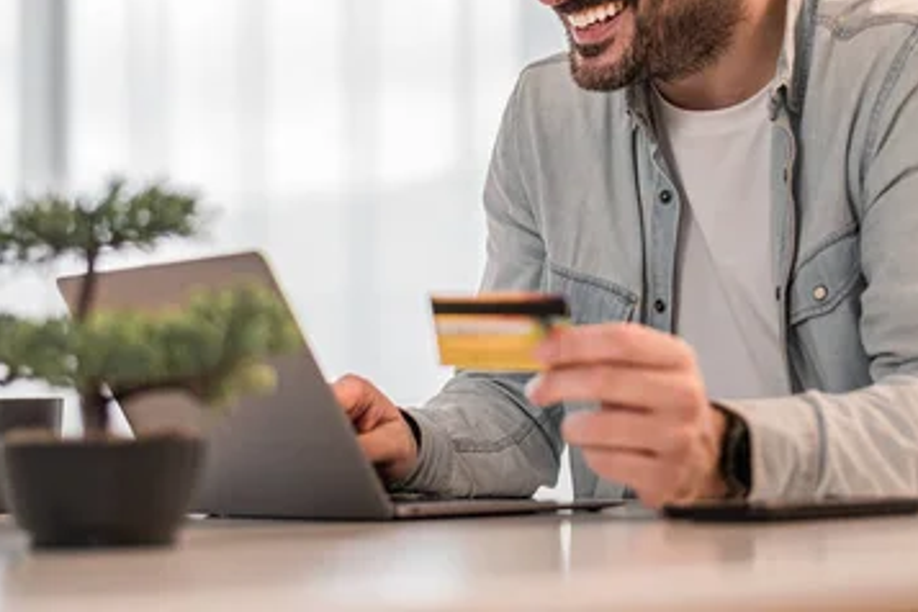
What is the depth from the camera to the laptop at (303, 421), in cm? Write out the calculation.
Opposite edges: (99, 274), (613, 506)
Physical size across the line of sight ≈ 34.5 cm
Size in the image = √((613 - 99)² + (506 - 274)²) = 564 px
Focal length ≈ 3410 px
Distance = focal length · physical size / size in the image = 3410 · 34.5 / 564 = 208.6 cm
